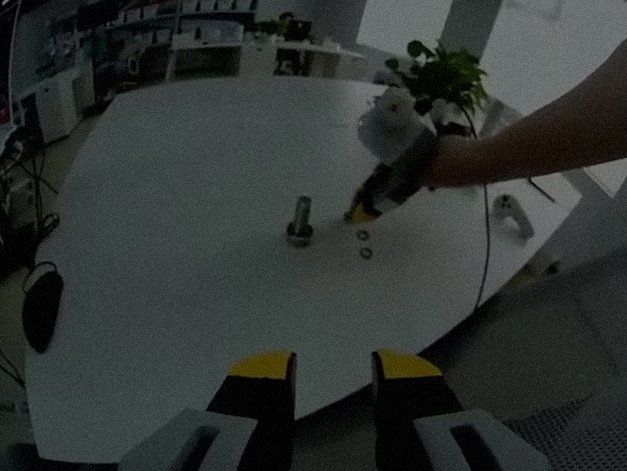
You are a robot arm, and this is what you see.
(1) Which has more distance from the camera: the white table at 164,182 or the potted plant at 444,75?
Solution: The potted plant is deeper.
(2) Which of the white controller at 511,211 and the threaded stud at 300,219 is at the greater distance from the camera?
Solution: It would be the white controller.
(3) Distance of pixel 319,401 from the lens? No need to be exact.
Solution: I'd say 219 mm.
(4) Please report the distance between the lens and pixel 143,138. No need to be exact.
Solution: About 506 mm from the camera.
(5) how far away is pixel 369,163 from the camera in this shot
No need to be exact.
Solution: Around 557 mm.
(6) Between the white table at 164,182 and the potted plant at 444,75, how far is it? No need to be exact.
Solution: About 953 mm apart.
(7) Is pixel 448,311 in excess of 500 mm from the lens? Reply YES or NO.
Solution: NO.
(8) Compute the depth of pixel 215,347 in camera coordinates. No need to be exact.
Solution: Depth: 241 mm.
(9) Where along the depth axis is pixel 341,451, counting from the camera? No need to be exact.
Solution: Maybe 187 mm.
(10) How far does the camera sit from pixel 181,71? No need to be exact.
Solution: Pixel 181,71 sits about 3709 mm away.
